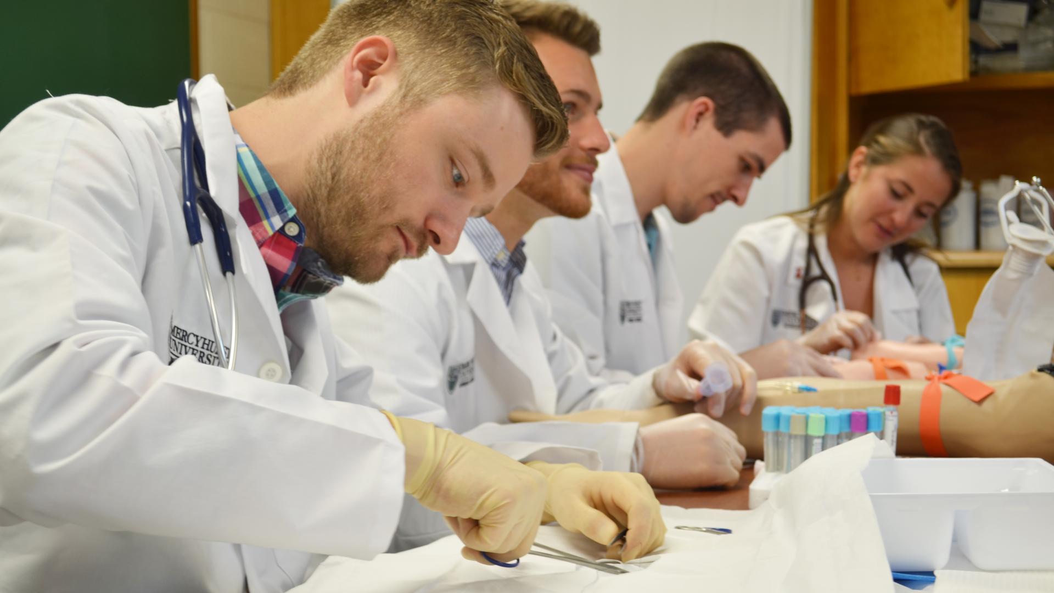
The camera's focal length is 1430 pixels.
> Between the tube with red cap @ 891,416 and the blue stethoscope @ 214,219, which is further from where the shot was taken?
The tube with red cap
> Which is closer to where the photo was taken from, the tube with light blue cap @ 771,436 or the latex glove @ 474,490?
The latex glove
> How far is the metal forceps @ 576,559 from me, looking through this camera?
1.33 m
